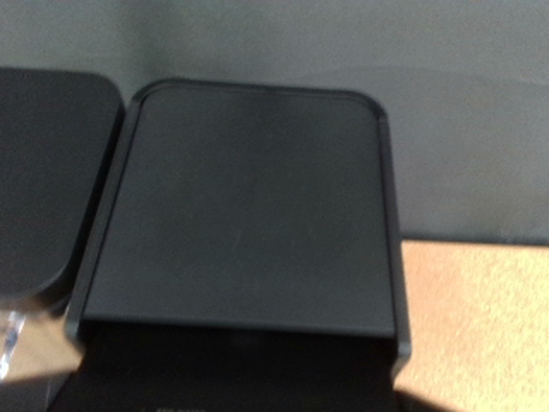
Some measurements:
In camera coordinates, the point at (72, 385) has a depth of seven inches.
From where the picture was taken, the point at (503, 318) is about twenty inches away.
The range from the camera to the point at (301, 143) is nine inches.
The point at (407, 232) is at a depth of twenty-two inches.
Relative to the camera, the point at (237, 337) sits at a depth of seven inches.
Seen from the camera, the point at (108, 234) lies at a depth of eight inches.
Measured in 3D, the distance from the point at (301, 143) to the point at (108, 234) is four inches.
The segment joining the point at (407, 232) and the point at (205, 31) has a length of twelve inches.
